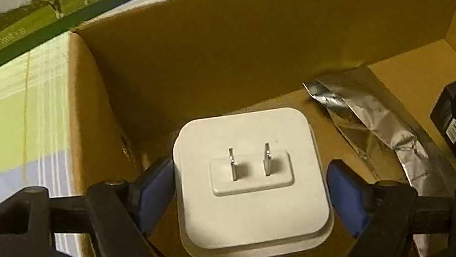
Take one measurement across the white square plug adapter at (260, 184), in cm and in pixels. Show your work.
Actual span: about 5.4 cm
Opposite edges: (177, 196), (323, 176)
Span in the image = sqrt((323 - 177)^2 + (196 - 176)^2) = 147 px
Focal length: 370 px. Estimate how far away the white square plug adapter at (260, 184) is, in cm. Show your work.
Depth = focal length * actual span / span in the image = 370 * 5.4 / 147 = 13.6 cm
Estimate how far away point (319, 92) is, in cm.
27.2
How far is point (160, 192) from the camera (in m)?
0.121
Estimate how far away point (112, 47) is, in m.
0.219
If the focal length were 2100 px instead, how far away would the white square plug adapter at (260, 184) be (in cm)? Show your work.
Depth = focal length * actual span / span in the image = 2100 * 5.4 / 147 = 77.1 cm
